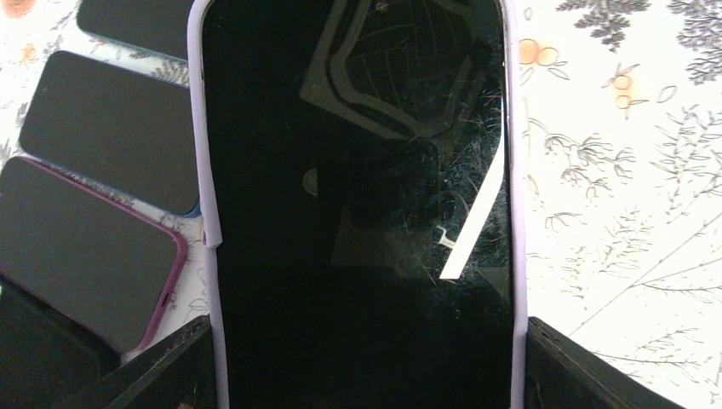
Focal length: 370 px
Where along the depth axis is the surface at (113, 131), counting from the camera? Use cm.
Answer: The camera is 22 centimetres from the surface at (113, 131).
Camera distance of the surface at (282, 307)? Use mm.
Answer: That's 82 millimetres.
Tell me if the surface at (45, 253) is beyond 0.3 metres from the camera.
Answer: no
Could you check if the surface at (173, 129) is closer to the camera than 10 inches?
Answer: yes
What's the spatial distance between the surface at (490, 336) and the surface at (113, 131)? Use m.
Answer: Roughly 0.24 metres.
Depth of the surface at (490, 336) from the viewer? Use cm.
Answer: Approximately 8 centimetres.
